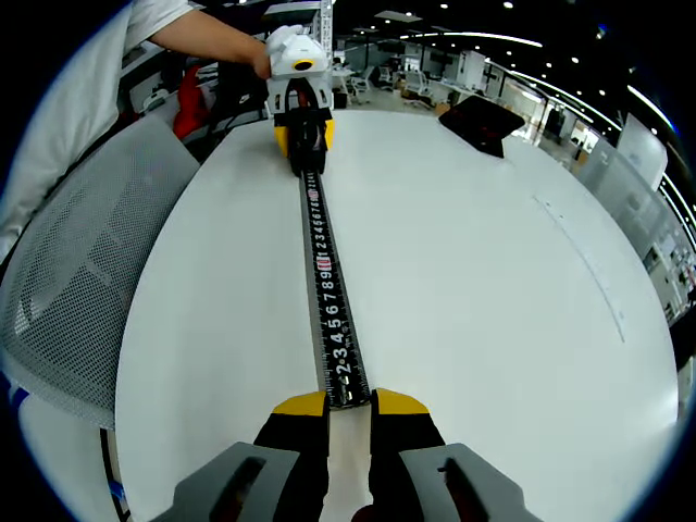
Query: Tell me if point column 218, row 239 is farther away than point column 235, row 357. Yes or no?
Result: yes
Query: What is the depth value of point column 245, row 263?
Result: It's roughly 18.3 centimetres from the lens.
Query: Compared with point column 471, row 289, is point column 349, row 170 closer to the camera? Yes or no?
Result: no
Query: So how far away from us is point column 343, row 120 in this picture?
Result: Approximately 44.5 centimetres.
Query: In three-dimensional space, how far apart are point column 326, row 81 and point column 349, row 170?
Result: Estimated: 16.4 centimetres.
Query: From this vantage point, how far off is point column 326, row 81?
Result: 25.6 centimetres.
